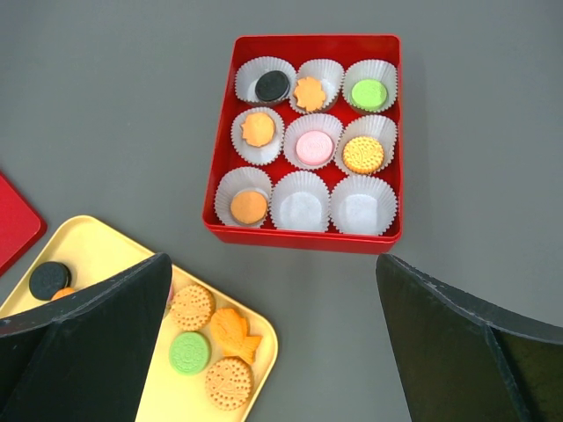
Centering the tool tip on the dotted golden cookie at (362, 156) calls for a sideways translation of ninety-eight millimetres to the right.
Horizontally, the scalloped orange cookie at (192, 308) is offset from the gripper to the left.
Measured from the fingertips, the round orange cookie at (249, 204) is two hundred fifty-six millimetres away.
The red box at (296, 48) sits three hundred sixty-six millimetres from the gripper's fingertips.
Depth-wise, along the approach, the scalloped orange cookie at (192, 308) lies in front of the fingers by seventy-nine millimetres.
